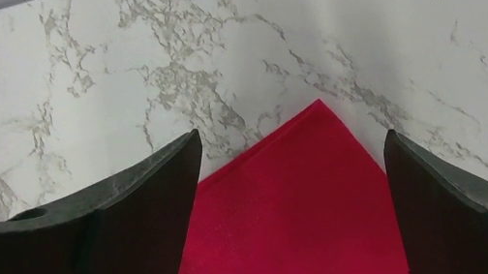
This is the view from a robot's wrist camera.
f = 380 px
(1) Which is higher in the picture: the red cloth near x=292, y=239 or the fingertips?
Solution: the fingertips
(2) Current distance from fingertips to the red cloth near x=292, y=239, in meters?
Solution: roughly 0.043 meters
